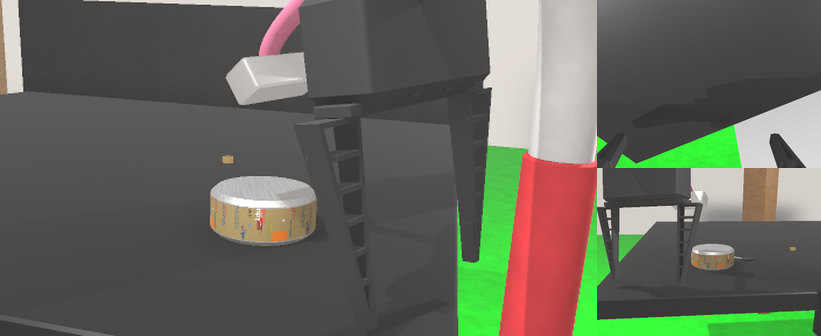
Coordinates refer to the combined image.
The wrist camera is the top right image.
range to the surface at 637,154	18.7 cm
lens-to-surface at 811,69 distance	14.0 cm
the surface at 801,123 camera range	54.1 cm
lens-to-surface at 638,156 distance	18.9 cm
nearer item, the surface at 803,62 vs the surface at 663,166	The surface at 803,62
